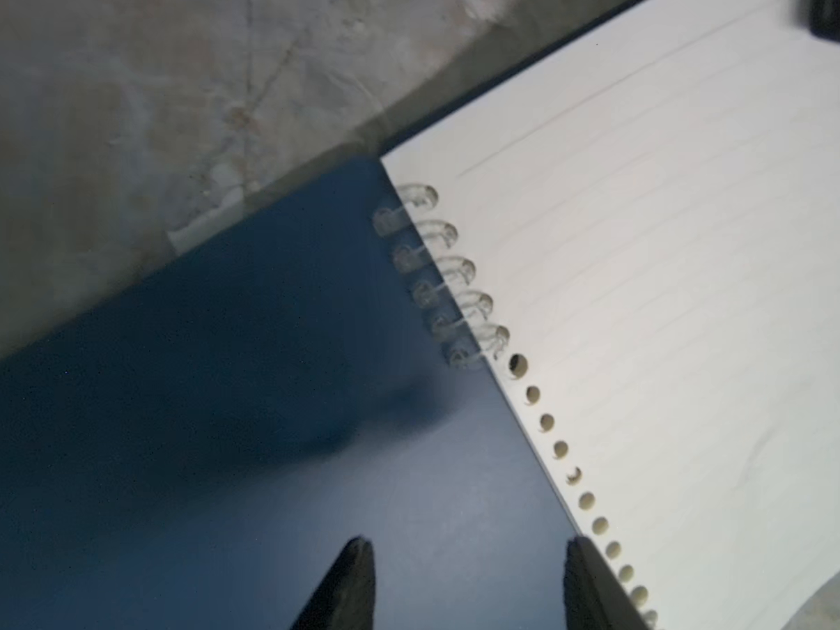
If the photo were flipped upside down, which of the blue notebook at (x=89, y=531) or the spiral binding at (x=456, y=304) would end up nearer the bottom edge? The spiral binding.
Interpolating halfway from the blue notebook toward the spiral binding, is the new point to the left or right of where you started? Right.
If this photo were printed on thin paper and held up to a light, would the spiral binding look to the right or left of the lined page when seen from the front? Left.
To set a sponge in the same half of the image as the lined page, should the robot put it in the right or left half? Right.
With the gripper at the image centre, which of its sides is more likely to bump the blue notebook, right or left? Left.
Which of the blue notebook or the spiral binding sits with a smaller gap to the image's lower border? The blue notebook.
